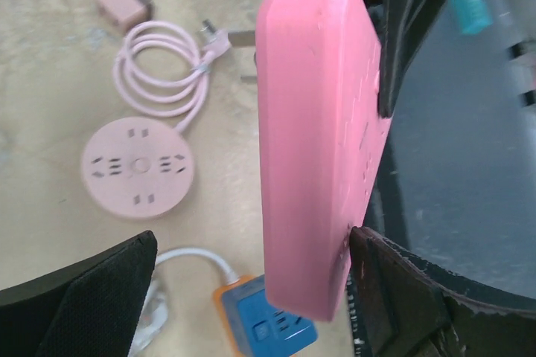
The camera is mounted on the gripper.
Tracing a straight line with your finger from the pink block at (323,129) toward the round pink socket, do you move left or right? left
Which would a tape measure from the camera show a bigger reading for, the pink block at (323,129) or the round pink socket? the round pink socket
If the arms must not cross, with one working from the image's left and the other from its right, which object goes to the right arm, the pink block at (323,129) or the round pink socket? the pink block
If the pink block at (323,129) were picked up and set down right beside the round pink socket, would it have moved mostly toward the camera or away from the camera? away from the camera
